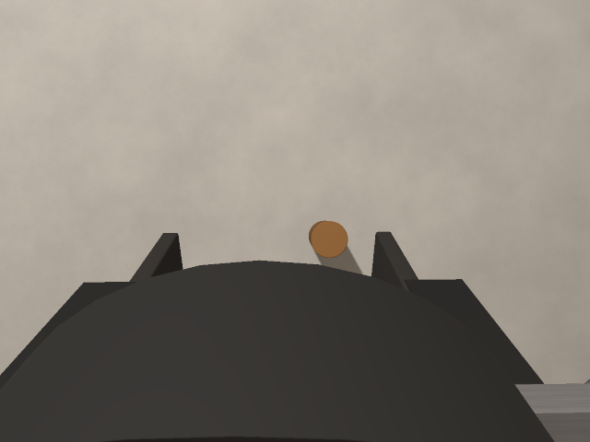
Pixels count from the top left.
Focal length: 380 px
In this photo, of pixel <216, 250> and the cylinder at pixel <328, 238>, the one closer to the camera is the cylinder at pixel <328, 238>.
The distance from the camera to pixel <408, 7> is 285 millimetres.
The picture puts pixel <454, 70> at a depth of 285 millimetres.
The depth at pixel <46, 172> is 286 millimetres.
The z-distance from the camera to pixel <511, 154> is 285 millimetres.
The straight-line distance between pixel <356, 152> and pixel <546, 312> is 188 millimetres.
